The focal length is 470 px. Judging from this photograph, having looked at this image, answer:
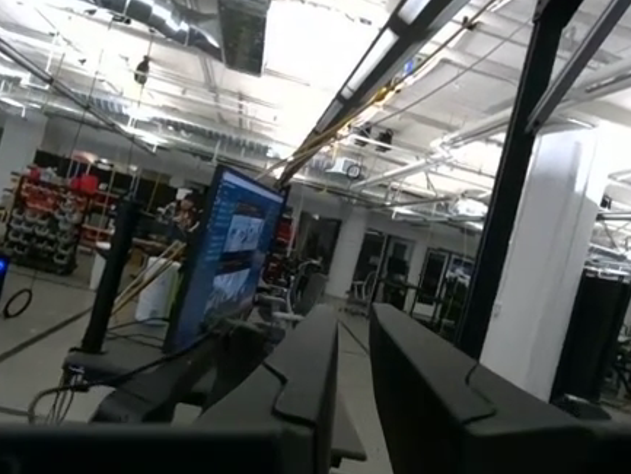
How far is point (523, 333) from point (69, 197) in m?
4.963

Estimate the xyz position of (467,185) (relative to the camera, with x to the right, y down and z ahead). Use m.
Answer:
(1.732, -0.584, 5.420)

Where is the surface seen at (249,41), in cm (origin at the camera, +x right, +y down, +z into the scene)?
(-49.8, -148.1, 357.7)

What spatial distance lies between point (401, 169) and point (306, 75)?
1681 mm

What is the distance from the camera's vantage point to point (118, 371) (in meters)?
1.125

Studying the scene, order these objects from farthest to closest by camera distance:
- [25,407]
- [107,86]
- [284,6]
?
[107,86], [284,6], [25,407]

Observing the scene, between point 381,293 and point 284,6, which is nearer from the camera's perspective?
point 284,6

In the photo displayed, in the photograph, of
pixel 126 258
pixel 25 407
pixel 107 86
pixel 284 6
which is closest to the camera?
pixel 126 258

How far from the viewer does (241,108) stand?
524.4 cm

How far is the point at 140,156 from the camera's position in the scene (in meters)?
5.379

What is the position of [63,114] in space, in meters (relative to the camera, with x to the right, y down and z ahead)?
(-2.819, -1.369, 5.233)

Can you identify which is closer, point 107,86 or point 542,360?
point 542,360

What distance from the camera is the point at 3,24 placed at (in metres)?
4.687

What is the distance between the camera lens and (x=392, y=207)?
18.068ft

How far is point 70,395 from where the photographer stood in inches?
47.70

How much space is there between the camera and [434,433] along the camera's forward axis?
0.223ft

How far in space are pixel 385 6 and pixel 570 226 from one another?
2.179 m

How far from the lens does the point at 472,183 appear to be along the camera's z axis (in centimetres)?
540.7

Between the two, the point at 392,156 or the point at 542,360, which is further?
the point at 392,156

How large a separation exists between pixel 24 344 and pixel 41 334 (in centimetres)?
29.3

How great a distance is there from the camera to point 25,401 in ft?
9.107

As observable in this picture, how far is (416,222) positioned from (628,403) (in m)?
2.941

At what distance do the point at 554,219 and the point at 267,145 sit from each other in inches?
120.17
